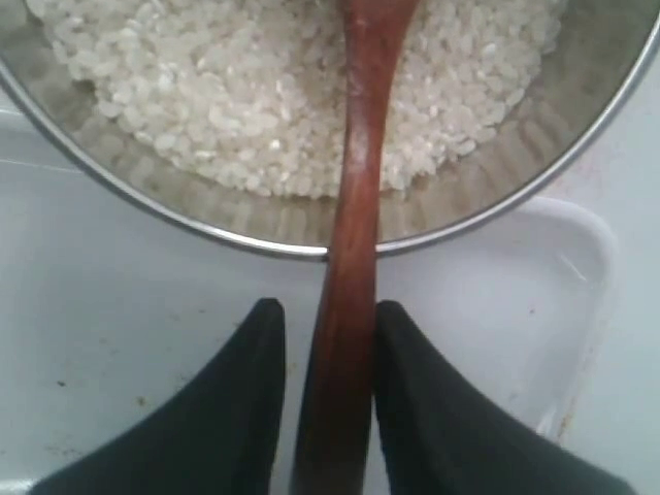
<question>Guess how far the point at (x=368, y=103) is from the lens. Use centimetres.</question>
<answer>10 centimetres</answer>
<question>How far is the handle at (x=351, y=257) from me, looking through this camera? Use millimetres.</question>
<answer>99 millimetres</answer>
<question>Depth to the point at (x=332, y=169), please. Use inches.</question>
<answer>5 inches</answer>
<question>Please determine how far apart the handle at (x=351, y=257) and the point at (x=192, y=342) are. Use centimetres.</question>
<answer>10 centimetres</answer>
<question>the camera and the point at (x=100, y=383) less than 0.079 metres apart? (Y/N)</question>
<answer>N</answer>
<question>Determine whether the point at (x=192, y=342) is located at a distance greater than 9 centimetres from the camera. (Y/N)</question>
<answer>Y</answer>
